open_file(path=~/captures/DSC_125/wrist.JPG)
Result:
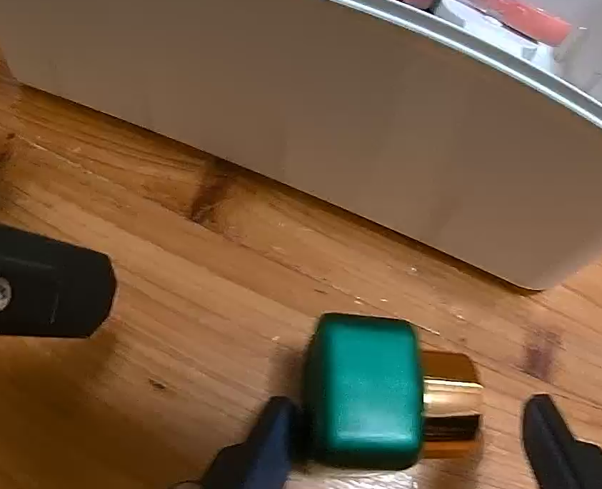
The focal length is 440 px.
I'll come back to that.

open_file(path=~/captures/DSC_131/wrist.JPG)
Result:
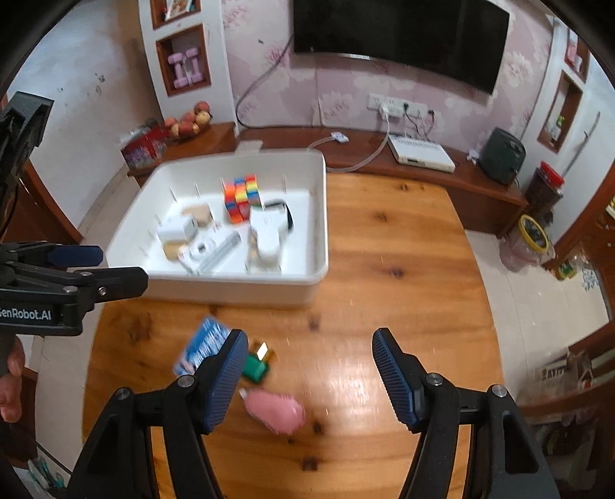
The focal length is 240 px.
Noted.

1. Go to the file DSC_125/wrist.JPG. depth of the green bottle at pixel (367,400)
The green bottle at pixel (367,400) sits about 9.1 centimetres away.
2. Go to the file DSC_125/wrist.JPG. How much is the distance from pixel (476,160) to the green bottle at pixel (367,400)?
Close to 6.8 centimetres.
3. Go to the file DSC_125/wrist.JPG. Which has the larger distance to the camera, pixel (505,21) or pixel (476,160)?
Pixel (505,21), by depth.
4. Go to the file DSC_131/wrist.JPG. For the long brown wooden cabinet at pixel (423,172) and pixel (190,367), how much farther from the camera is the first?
71.6 centimetres, approximately.
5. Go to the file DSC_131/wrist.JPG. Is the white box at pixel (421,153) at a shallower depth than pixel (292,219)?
no
